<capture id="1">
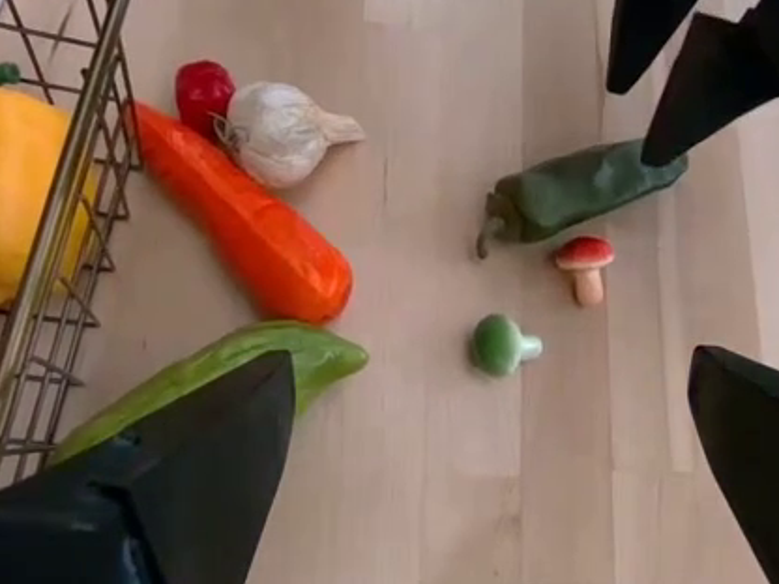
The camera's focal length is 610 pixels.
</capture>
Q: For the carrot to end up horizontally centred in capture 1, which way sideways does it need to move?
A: Right.
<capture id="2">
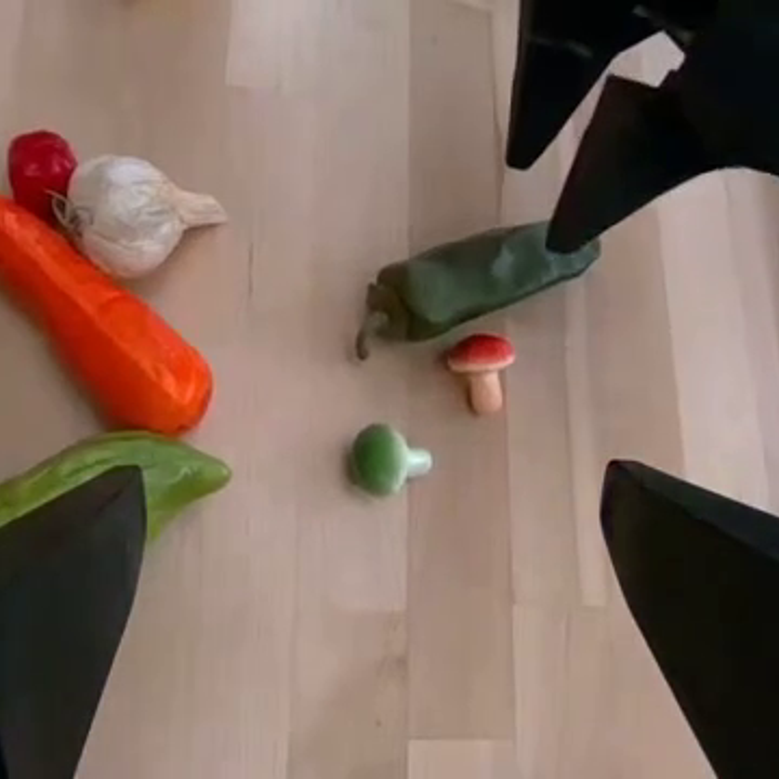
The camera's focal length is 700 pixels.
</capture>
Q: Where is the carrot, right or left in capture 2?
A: Left.
